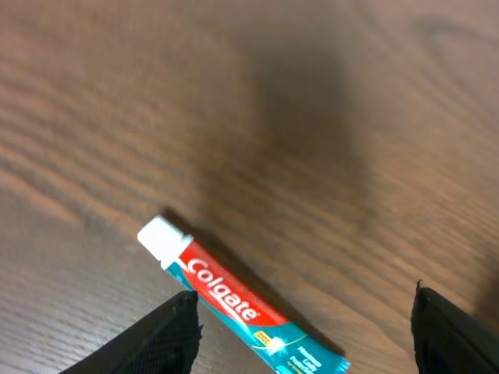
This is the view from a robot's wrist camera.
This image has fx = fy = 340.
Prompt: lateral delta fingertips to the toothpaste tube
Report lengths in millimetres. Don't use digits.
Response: Left: thirty-one millimetres

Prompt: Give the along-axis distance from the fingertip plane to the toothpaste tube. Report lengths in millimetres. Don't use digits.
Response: Sixty-seven millimetres

